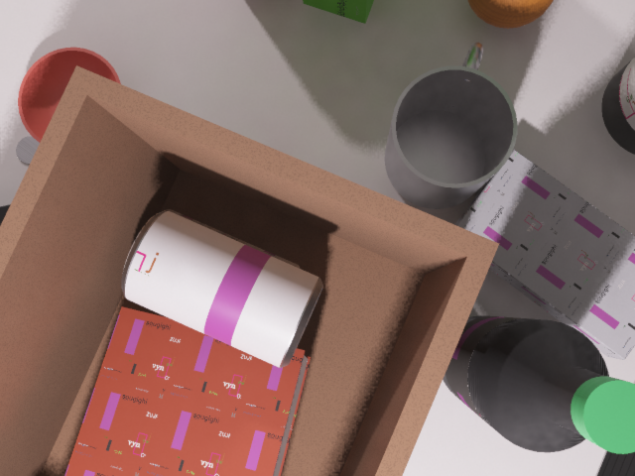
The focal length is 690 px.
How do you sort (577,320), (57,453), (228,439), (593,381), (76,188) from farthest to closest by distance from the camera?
1. (57,453)
2. (577,320)
3. (228,439)
4. (76,188)
5. (593,381)

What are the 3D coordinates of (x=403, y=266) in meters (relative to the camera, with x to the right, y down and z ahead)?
(0.074, 0.024, 0.595)

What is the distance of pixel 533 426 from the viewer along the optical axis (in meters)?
0.367

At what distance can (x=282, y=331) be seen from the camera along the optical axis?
436 mm

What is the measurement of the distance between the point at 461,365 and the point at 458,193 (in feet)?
0.437

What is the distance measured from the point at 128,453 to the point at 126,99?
0.806 ft

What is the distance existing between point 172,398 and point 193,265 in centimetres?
11.1

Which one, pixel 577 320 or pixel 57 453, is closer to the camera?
pixel 577 320

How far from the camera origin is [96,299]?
0.548 meters

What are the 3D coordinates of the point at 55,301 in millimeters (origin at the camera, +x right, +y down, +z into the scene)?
(-179, 44, 473)

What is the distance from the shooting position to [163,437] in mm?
482

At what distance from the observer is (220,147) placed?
39.0 centimetres

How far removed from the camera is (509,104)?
498 millimetres

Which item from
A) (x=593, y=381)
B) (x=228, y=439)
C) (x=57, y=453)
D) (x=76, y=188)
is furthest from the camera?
(x=57, y=453)

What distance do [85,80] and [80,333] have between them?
0.228 meters

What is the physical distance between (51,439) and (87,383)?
53mm

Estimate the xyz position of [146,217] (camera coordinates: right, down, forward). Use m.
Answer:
(-0.143, -0.017, 0.580)

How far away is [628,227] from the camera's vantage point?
1.941ft

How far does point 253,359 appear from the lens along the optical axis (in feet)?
1.614

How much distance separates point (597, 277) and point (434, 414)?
17.4cm

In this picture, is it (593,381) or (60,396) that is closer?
(593,381)

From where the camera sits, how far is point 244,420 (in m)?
0.479

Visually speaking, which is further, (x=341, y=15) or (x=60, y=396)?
(x=341, y=15)
